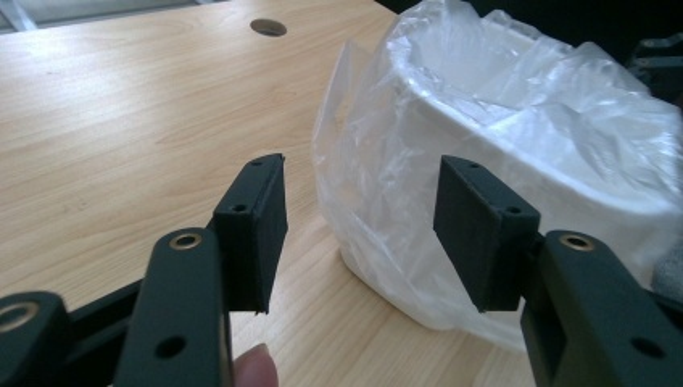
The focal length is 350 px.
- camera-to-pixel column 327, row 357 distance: 21.6 cm
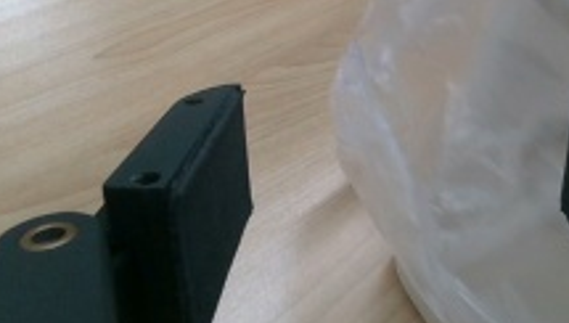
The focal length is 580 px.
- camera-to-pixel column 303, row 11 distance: 33.8 cm
